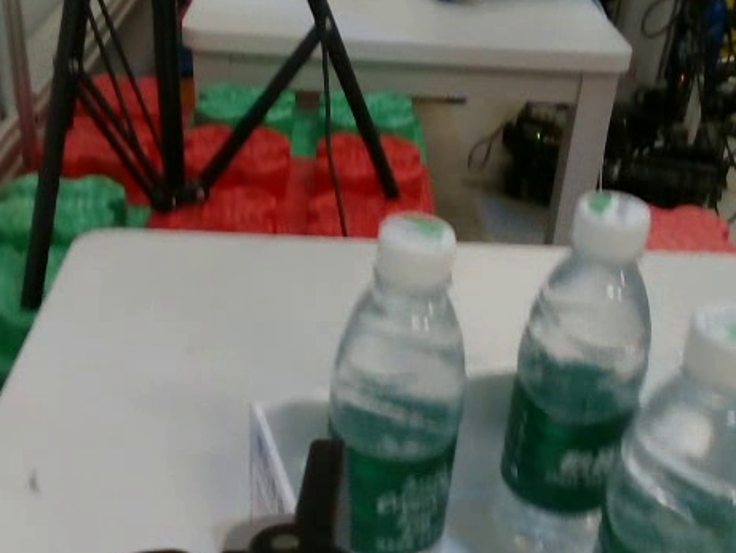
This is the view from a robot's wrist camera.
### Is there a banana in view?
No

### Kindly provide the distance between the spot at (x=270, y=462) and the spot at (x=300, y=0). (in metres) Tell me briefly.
Around 1.079 m.

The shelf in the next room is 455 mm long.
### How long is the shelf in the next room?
455 mm

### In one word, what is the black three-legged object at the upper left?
Tripod

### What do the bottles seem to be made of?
Clear plastic

